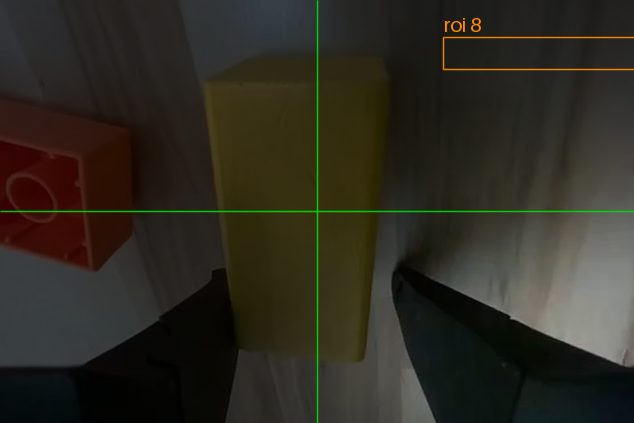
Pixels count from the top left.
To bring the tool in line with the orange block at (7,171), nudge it left.
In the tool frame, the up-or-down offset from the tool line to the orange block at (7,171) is 4 cm up.
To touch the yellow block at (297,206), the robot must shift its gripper 1 cm left, 3 cm up and 3 cm back.
